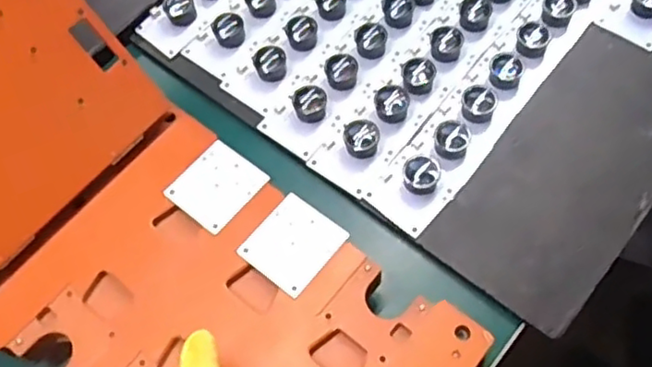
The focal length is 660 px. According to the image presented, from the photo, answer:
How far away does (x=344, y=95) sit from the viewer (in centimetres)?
44.8

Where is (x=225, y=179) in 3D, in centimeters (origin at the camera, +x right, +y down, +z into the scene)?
(-5.9, -0.2, 38.9)

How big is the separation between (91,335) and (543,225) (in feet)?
0.879

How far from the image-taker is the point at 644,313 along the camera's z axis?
2.832ft

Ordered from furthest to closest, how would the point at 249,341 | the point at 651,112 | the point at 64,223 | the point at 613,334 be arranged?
the point at 613,334, the point at 651,112, the point at 64,223, the point at 249,341

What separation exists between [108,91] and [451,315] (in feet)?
0.754

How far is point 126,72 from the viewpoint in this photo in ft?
1.264

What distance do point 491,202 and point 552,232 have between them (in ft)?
0.132

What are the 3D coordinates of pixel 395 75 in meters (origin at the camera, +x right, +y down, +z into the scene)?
(0.048, -0.075, 0.452)

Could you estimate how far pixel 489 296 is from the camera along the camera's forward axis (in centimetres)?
37.6

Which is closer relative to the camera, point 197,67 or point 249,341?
point 249,341

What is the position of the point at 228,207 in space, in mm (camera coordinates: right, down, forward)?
(-57, 14, 381)

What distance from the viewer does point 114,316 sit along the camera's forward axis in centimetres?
35.5

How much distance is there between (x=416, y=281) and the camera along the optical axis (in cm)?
39.0

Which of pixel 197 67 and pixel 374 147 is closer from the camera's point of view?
pixel 374 147

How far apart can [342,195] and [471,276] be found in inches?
3.69

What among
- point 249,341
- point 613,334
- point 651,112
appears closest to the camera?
point 249,341

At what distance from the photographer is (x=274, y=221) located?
0.375 meters

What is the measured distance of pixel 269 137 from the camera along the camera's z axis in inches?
17.17

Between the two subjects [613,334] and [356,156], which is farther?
[613,334]

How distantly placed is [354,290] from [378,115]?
13.0 centimetres

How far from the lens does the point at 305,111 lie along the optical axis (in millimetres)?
428

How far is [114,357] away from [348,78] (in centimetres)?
23.0
